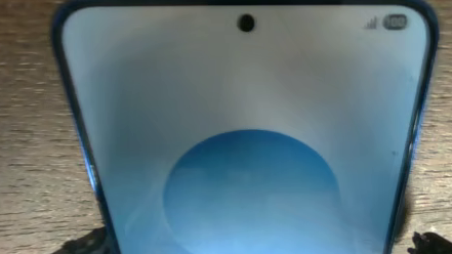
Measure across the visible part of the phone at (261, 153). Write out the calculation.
Real span ≈ 7.3 cm
Opposite edges: (84, 153), (411, 153)
Span in the image = 411 − 84 = 327 px
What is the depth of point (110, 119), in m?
0.07
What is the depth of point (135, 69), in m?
0.06
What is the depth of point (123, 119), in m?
0.07
